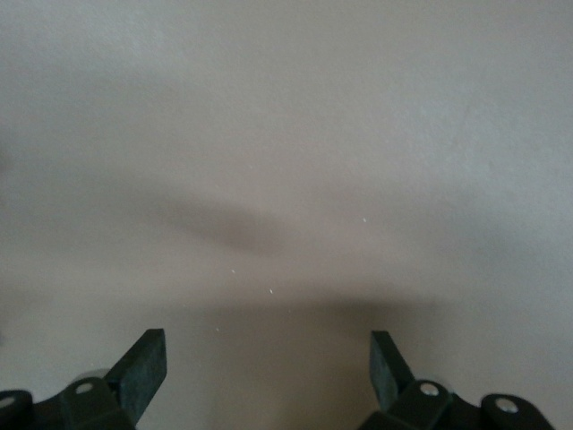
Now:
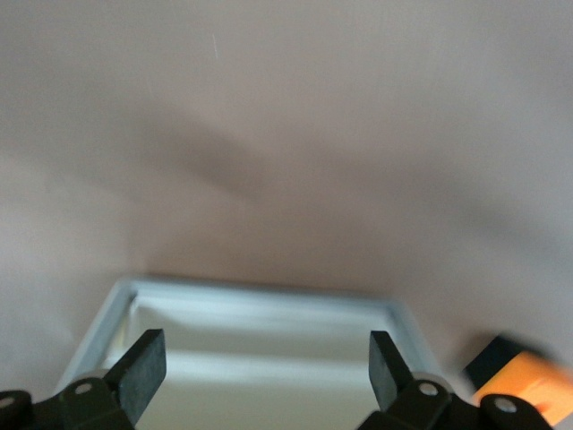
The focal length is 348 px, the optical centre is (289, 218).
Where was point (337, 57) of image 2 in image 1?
[379, 282]
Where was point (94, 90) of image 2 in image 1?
[172, 342]
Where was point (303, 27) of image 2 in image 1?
[345, 266]
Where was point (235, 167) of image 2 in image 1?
[301, 381]
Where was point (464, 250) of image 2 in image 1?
hidden
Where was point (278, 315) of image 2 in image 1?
out of view
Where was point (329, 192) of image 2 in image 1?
hidden
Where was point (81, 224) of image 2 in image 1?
out of view
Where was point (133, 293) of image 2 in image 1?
out of view
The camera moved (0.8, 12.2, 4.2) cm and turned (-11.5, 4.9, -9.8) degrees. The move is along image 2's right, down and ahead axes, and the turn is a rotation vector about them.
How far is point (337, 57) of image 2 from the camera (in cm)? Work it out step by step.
Same point in image 1: (379, 282)
Lens distortion: small
Corrected for the turn = (379, 282) rotated by (11.5, -4.9, 9.8) degrees = (341, 223)
Disparity in y = 223 - 57 = 166 px
Pixels from centre = 223 - 218 = 5 px
Depth = (focal length × move down - pixels from centre × move ahead) / disparity = (348 × 12.2 - 5 × 4.2) / 166 = (4245.6 - 21) / 166 = 4224.6 / 166 = 25.4 cm
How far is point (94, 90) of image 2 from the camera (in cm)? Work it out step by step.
Same point in image 1: (172, 342)
Lens distortion: small
Corrected for the turn = (172, 342) rotated by (11.5, -4.9, 9.8) degrees = (130, 247)
Disparity in y = 247 - 90 = 157 px
Pixels from centre = 247 - 218 = 29 px
Depth = (focal length × move down - pixels from centre × move ahead) / disparity = (348 × 12.2 - 29 × 4.2) / 157 = (4245.6 - 121.8) / 157 = 4123.8 / 157 = 26.3 cm
